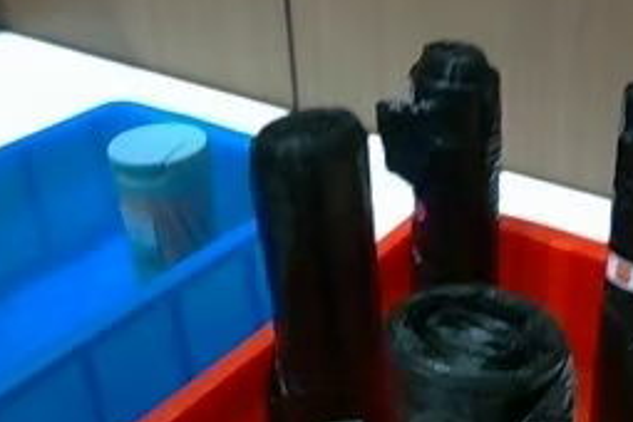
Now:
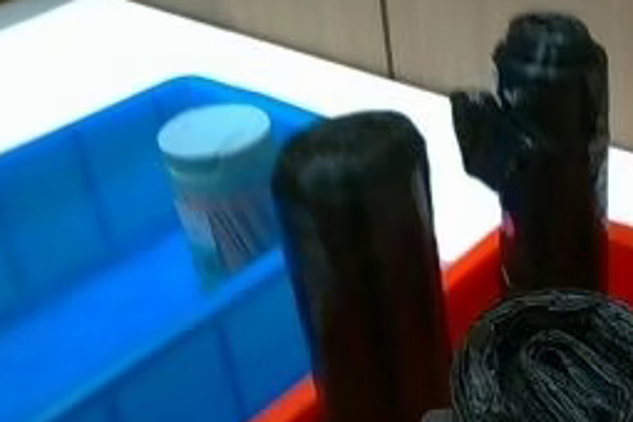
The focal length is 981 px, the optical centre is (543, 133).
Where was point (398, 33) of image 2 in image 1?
[304, 71]
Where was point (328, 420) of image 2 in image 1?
[285, 355]
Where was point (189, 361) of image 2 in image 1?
[151, 327]
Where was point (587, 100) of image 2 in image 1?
[484, 109]
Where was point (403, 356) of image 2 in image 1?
[347, 298]
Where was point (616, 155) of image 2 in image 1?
[504, 164]
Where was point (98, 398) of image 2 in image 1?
[79, 352]
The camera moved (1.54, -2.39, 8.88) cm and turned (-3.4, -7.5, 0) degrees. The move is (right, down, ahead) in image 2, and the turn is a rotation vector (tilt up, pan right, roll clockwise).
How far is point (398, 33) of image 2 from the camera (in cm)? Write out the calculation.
Match in image 1: (304, 71)
Lens distortion: small
Without the rotation = (304, 71) rotated by (3.4, 7.5, 0) degrees = (436, 14)
Parallax in x = 436 - 398 = 38 px
Pixels from centre = 436 - 543 = -107 px
Depth = (focal length * move right - pixels from centre * move ahead) / parallax = (981 * 1.54 - (-107) * 8.88) / 38 = (1510.74 - (-950.16)) / 38 = 2460.9 / 38 = 64.8 cm
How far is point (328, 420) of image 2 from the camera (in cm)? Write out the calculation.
Match in image 1: (285, 355)
Lens distortion: small
Without the rotation = (285, 355) rotated by (3.4, 7.5, 0) degrees = (421, 290)
Parallax in y = 290 - 420 = -130 px
Pixels from centre = 290 - 133 = 157 px
Depth = (focal length * move down - pixels from centre * move ahead) / parallax = (981 * (-2.39) - 157 * 8.88) / (-130) = (-2344.59 - 1394.16) / (-130) = -3738.75 / (-130) = 28.8 cm
